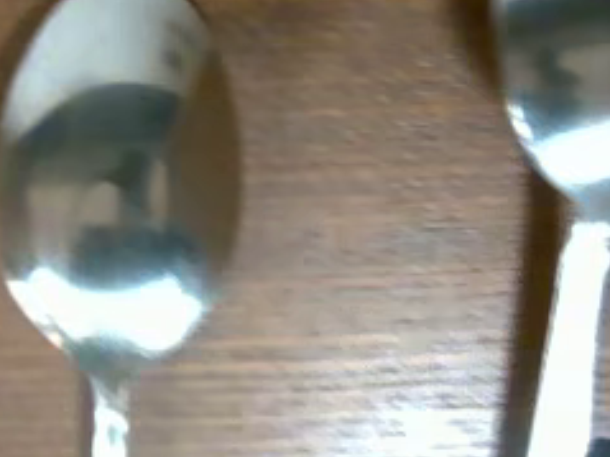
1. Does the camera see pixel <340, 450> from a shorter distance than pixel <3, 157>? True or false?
False
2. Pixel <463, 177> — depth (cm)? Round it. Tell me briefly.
Somewhere near 15 centimetres.
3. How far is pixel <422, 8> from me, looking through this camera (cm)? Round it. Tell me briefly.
About 14 centimetres.
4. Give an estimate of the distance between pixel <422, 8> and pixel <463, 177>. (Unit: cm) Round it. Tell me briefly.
3 centimetres
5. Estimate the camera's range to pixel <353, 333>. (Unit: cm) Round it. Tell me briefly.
It's 16 centimetres away.
